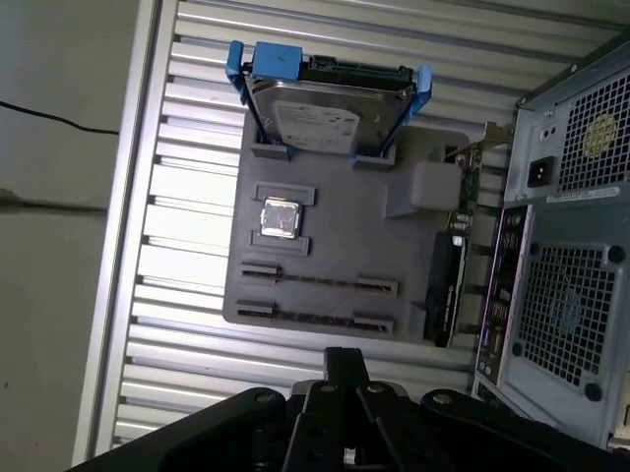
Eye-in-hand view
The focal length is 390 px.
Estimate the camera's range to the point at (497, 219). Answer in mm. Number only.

379

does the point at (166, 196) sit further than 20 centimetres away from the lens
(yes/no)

Yes.

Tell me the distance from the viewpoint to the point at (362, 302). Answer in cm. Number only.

37.0

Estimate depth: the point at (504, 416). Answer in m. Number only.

0.095

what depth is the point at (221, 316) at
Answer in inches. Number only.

14.8

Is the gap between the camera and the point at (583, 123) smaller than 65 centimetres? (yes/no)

Yes.

